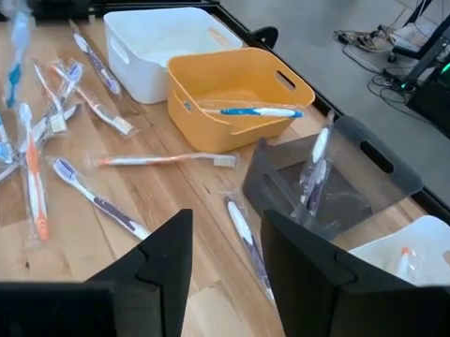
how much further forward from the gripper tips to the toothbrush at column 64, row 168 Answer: Ignoring sideways offset, the toothbrush at column 64, row 168 is ahead of the fingertips along the gripper's axis by 24.0 cm.
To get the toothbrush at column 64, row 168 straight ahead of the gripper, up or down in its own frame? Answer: In the end effector's frame, pointing straight at the toothbrush at column 64, row 168 requires the gripper to move down.
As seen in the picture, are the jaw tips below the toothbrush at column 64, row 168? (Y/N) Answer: Y.
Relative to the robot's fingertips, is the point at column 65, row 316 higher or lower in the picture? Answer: In the picture, the point at column 65, row 316 appears lower than the robot's fingertips.
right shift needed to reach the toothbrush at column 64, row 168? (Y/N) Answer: N.
